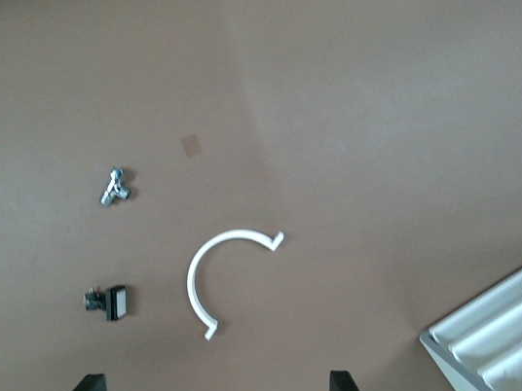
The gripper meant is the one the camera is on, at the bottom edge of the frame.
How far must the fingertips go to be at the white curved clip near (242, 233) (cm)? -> 41.6 centimetres
